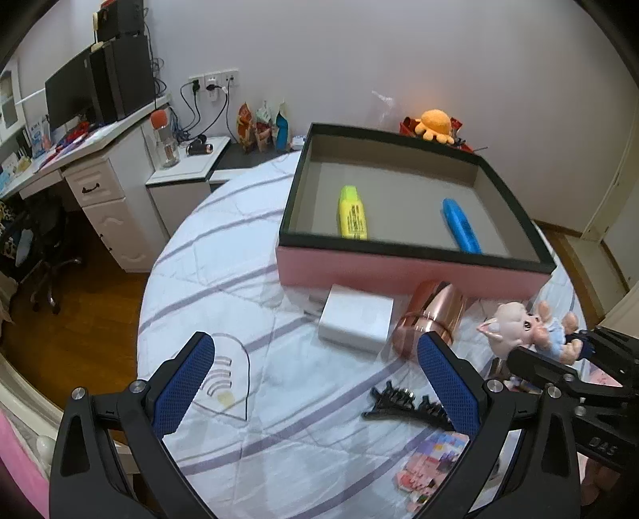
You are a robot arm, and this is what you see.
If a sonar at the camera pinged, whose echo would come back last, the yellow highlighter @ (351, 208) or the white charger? the yellow highlighter
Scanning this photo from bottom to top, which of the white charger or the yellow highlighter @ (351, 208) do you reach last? the yellow highlighter
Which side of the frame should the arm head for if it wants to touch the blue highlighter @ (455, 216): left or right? right
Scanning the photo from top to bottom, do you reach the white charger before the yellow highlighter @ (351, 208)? no
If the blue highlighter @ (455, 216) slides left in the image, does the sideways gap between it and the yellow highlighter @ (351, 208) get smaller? yes
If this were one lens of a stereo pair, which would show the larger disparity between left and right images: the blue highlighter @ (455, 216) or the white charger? the white charger
